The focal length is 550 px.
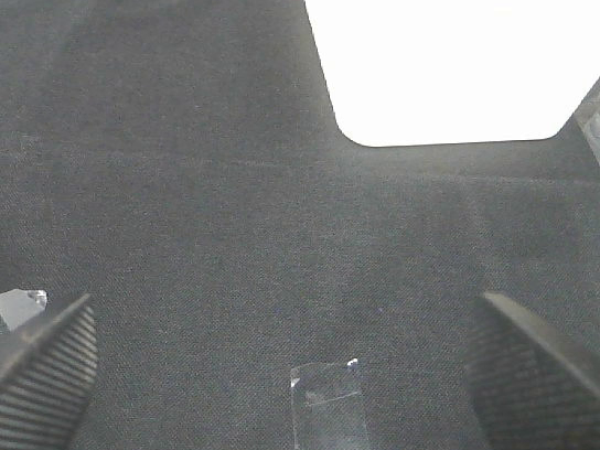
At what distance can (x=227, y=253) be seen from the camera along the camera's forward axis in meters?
0.428

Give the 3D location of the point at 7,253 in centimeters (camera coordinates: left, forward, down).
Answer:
(21.6, 40.5, 2.1)

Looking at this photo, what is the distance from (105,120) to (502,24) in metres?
0.340

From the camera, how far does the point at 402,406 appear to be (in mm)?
374

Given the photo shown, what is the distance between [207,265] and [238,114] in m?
0.169

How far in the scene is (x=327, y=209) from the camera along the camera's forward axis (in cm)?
46.4

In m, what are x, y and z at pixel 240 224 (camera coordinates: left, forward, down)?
(0.048, 0.445, 0.000)

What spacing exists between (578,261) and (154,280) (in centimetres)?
33.4

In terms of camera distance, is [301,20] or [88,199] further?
[301,20]

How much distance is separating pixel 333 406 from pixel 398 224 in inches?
6.39

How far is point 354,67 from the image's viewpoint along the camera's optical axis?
43.0 cm

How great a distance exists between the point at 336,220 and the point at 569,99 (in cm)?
22.4

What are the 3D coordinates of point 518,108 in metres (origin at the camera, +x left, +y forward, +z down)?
(-0.188, 0.479, -0.100)

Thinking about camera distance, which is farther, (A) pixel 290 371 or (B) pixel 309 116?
(B) pixel 309 116

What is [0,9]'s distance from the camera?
1.894 ft

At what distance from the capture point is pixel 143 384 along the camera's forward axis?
1.186 ft

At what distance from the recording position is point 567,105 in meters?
0.483

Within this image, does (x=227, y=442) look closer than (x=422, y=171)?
Yes

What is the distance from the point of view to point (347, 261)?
0.435 meters

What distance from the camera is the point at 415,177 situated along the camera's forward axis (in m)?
0.495

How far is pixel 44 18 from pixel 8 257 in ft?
1.007
